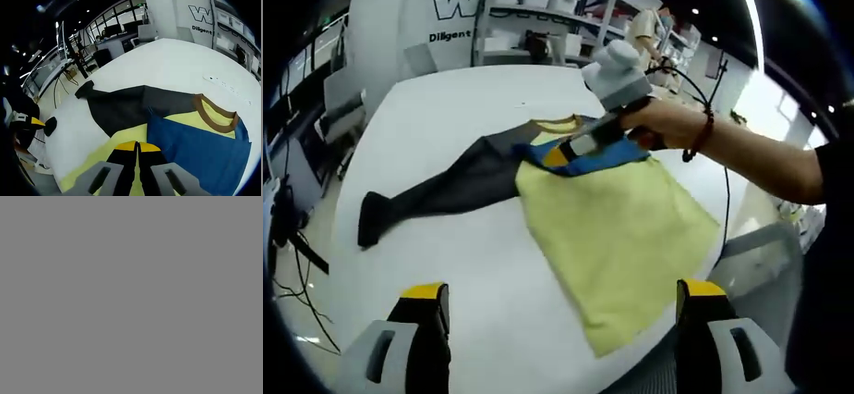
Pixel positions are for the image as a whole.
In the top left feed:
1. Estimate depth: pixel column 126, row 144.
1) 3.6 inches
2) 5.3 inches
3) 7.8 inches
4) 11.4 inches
1)
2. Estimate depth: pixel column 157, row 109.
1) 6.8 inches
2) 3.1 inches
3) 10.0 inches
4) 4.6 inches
1)
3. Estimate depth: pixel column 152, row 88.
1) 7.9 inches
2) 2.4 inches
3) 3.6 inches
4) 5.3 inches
1)
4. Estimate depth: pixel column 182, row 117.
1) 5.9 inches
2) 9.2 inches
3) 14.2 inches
1)
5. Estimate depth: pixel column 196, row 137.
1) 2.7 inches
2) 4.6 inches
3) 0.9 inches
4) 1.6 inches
2)
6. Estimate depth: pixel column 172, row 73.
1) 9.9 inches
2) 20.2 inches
1)
